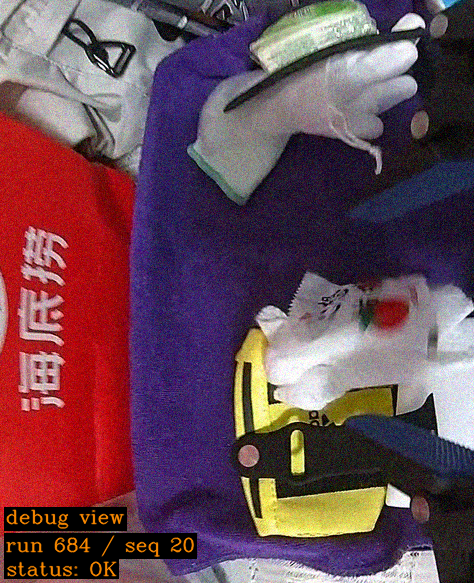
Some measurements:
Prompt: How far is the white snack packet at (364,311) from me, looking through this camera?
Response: 13.6 centimeters

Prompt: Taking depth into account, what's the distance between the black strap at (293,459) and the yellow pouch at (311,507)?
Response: 2.6 centimeters

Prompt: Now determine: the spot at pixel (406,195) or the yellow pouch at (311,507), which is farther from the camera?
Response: the yellow pouch at (311,507)

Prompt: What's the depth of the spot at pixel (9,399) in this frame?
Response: 14.8 centimeters

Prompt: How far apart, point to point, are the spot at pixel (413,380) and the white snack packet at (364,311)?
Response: 3.3 centimeters

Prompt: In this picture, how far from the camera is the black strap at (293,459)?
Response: 14.6 centimeters

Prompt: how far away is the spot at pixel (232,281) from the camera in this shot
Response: 22.1 centimeters

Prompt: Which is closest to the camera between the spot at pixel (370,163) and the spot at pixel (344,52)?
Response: the spot at pixel (344,52)

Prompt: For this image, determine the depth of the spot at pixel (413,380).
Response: 12.6 centimeters

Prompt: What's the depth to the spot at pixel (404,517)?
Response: 12.5 centimeters

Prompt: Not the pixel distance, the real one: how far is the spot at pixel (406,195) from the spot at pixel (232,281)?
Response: 14.3 centimeters

